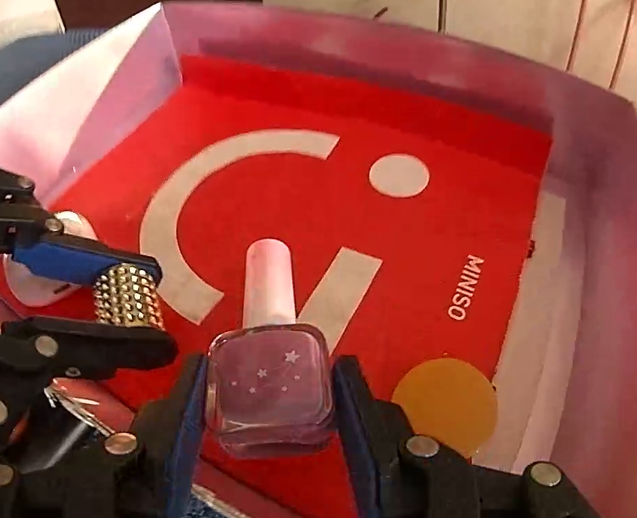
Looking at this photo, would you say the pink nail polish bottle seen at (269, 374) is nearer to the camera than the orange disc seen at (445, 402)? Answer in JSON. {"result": true}
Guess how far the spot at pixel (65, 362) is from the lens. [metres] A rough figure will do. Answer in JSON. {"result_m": 0.11}
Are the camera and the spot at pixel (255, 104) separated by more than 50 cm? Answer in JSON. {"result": false}
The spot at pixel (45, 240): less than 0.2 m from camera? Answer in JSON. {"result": true}
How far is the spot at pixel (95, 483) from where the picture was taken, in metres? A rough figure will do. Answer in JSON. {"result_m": 0.06}
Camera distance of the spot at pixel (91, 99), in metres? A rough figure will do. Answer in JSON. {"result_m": 0.23}
